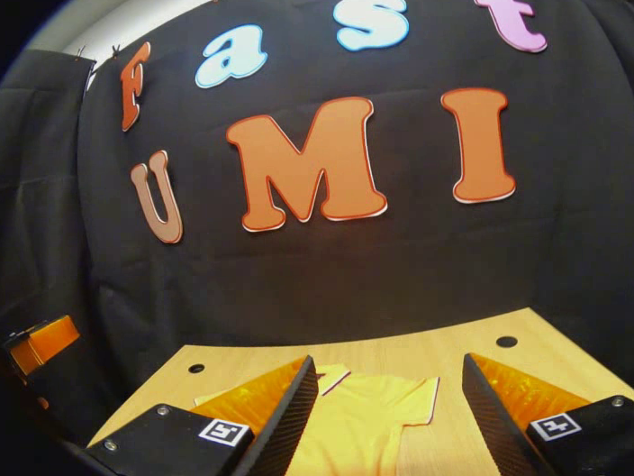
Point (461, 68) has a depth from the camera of 50.1 centimetres.
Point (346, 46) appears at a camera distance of 55.5 centimetres.
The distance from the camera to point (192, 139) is 70.6 centimetres.
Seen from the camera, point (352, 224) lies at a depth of 66.0 centimetres.
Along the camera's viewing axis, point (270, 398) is 10.8 centimetres out.
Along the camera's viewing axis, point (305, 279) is 72.5 centimetres out.
